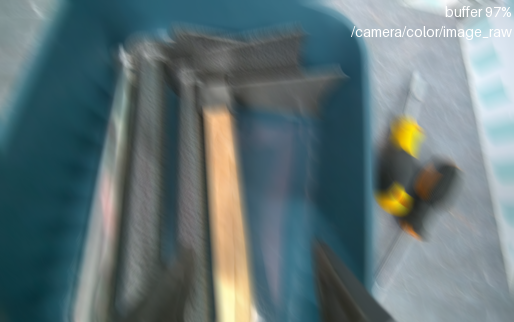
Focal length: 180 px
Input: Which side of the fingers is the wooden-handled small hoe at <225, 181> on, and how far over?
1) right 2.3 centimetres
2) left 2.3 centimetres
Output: 2)
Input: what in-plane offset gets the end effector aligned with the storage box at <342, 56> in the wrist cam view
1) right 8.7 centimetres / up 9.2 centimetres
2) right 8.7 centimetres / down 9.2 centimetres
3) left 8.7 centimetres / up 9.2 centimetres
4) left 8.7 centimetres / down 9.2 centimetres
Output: 1)
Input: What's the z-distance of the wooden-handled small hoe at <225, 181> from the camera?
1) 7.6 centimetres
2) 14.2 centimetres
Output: 2)
